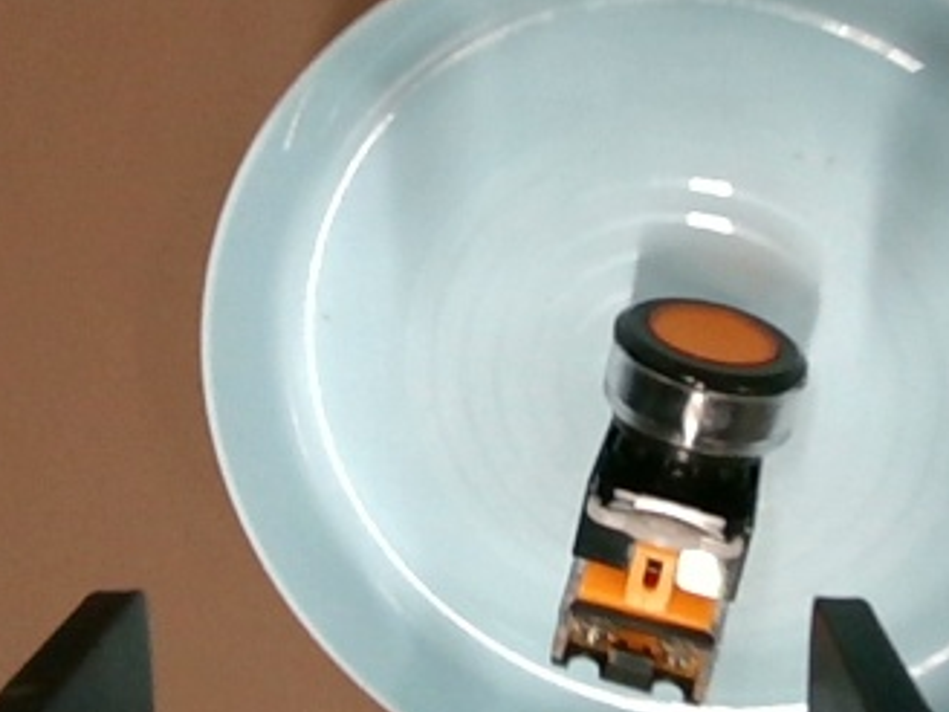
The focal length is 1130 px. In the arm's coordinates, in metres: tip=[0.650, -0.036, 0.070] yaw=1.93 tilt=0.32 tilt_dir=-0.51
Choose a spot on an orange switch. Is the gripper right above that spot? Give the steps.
Orange switch: pixel (678, 487)
Going straight down, the gripper lands at: (576, 455)
Offset right in the image ~ 0.023 m
Offset up in the image ~ 0.011 m (measured parallel to the ground, though from here the point appears below the landing spot)
Image right, in the arm's axes = (cos(yaw), sin(yaw)) = (cos(1.93), sin(1.93)) = (-0.352, 0.936)
Image up, in the arm's axes = (-sin(yaw), cos(yaw)) = (-0.936, -0.352)
Move = offset right * image right + offset up * image up = 0.023 * (-0.352, 0.936) + 0.011 * (-0.936, -0.352) = (-0.018, 0.018) m
New position = tip + move = (0.650, -0.036) + (-0.018, 0.018) = (0.632, -0.018) m
Length of the move = sqrt((-0.018)**2 + 0.018**2) = 0.025 m
Lined up (within 0.02 m)? 0.025 >= 0.02, so no
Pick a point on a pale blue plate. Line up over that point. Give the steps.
Pale blue plate: pixel (429, 400)
Going straight down, the gripper lands at: (576, 455)
Offset right in the image ~ -0.031 m
Offset up in the image ~ 0.009 m
Image right, in the arm's axes = (cos(yaw), sin(yaw)) = (cos(1.93), sin(1.93)) = (-0.352, 0.936)
Image up, in the arm's axes = (-sin(yaw), cos(yaw)) = (-0.936, -0.352)
Move = offset right * image right + offset up * image up = -0.031 * (-0.352, 0.936) + 0.009 * (-0.936, -0.352) = (0.002, -0.032) m
New position = tip + move = (0.650, -0.036) + (0.002, -0.032) = (0.652, -0.068) m
Length of the move = sqrt(0.002**2 + (-0.032)**2) = 0.032 m
Lined up already (within 0.02 m)? 0.032 >= 0.02, so no
